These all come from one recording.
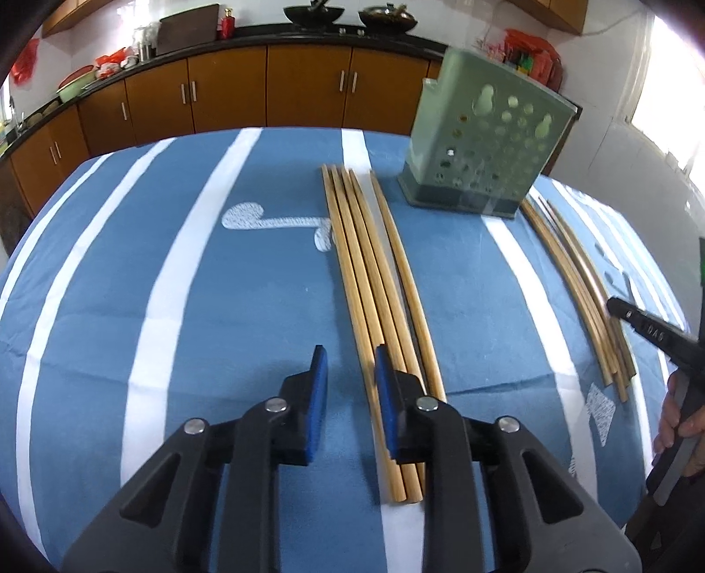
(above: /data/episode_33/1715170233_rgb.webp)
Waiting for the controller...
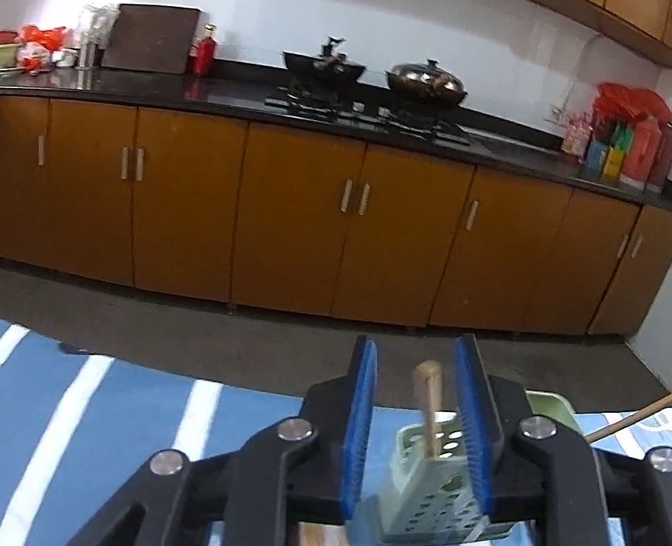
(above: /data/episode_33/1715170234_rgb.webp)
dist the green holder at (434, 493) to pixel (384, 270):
1.286 m
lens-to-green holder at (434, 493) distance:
0.265 m
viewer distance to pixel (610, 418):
0.486 m
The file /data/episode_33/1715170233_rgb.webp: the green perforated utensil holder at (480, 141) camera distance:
0.178 m
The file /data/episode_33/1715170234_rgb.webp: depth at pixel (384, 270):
1.535 m
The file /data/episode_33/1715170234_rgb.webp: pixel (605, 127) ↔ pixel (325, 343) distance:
1.678 m
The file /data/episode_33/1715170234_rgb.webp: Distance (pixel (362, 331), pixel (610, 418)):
1.249 m
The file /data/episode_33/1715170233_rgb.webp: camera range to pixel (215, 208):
0.197 m
